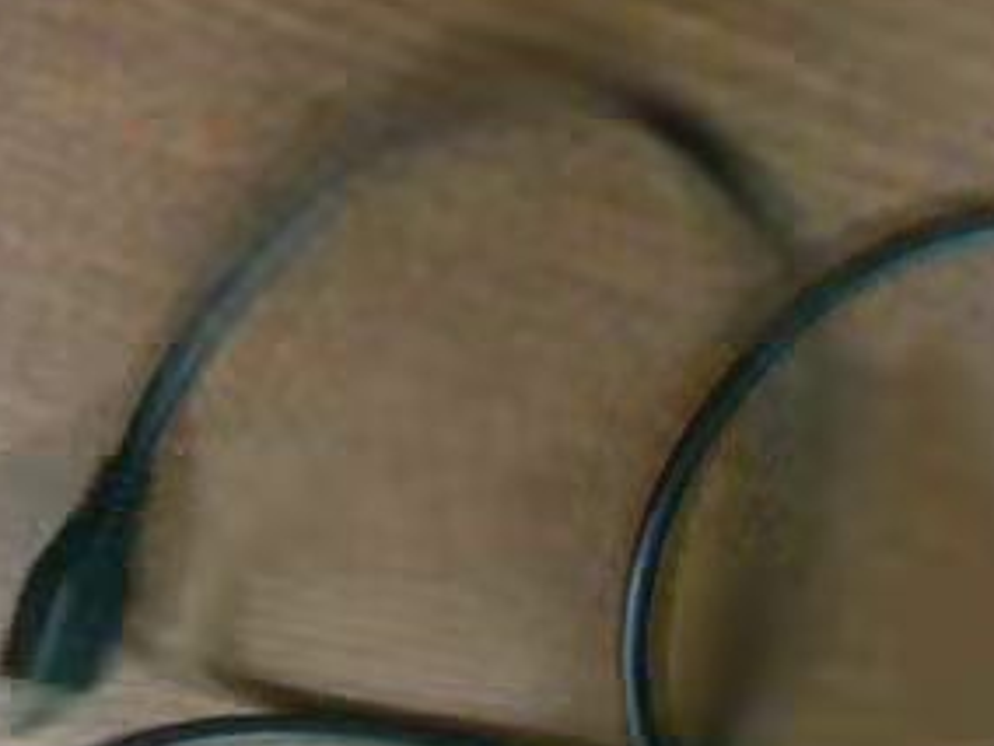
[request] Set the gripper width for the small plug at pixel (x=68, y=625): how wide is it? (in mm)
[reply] 17 mm.
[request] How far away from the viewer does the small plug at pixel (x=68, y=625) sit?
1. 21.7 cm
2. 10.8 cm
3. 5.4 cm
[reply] 1
